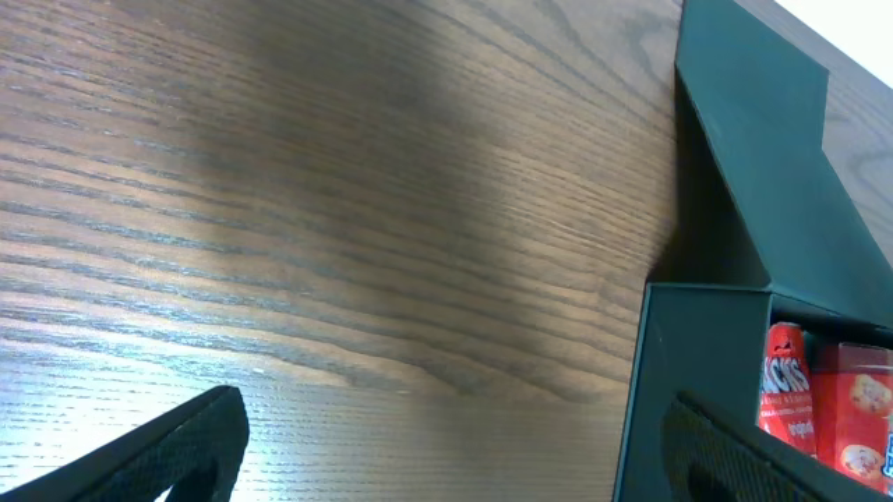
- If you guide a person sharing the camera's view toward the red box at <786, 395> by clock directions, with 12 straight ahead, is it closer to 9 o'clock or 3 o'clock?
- 3 o'clock
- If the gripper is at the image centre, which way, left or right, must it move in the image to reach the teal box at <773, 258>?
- Right
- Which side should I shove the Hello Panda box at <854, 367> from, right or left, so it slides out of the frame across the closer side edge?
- Left
